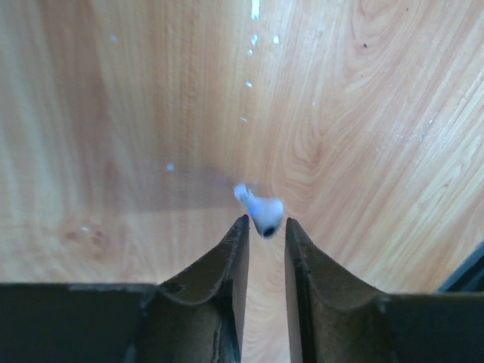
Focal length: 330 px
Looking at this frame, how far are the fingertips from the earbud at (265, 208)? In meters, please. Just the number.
0.007

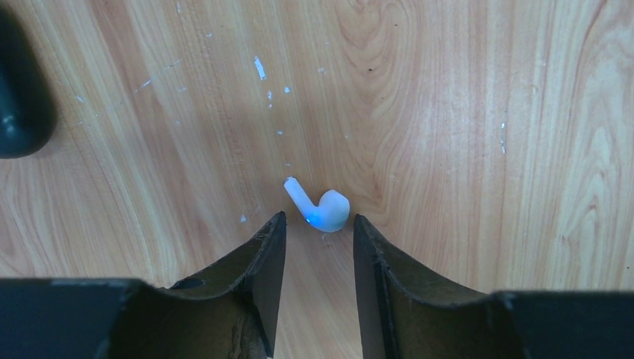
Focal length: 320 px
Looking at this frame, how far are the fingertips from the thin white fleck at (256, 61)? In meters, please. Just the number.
0.073

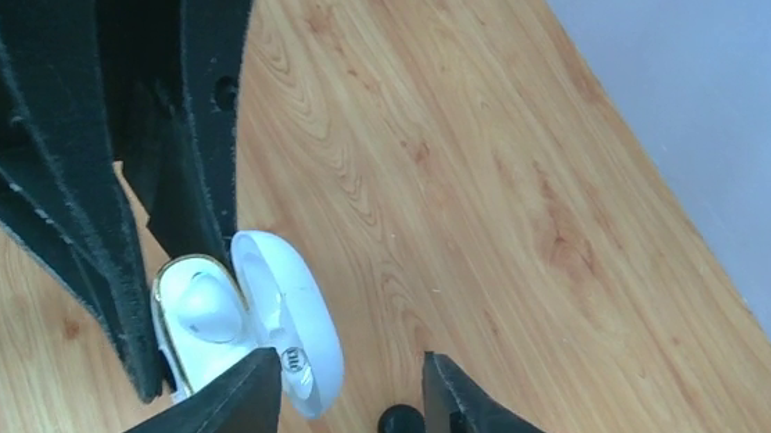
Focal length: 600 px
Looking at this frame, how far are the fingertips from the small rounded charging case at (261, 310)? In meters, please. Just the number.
0.028

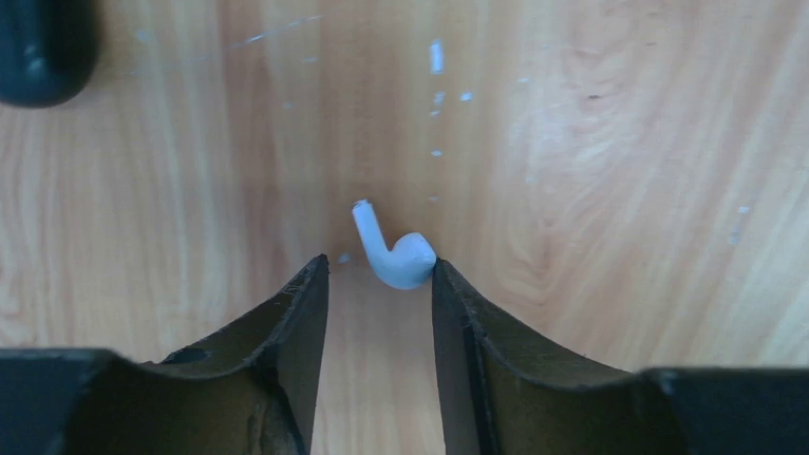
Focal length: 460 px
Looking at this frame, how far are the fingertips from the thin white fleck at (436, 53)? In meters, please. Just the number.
0.068

